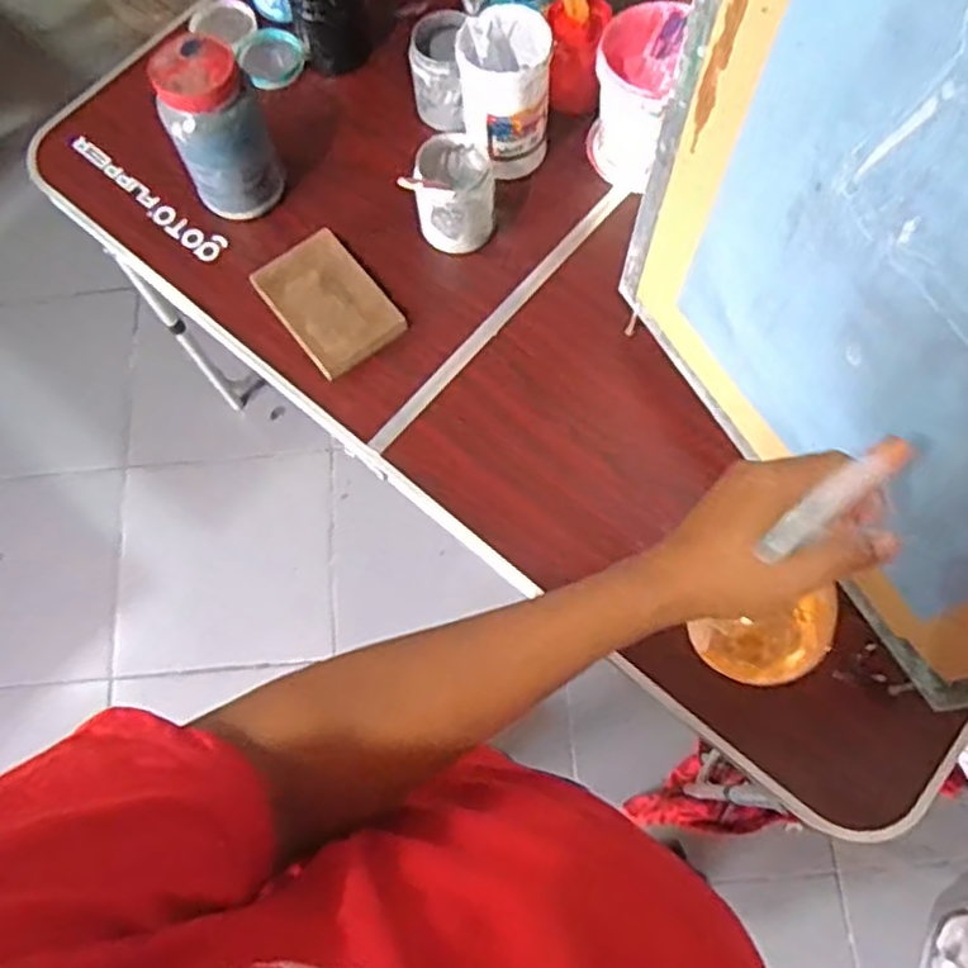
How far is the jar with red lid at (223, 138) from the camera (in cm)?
86.4
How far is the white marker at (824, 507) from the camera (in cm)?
41.6
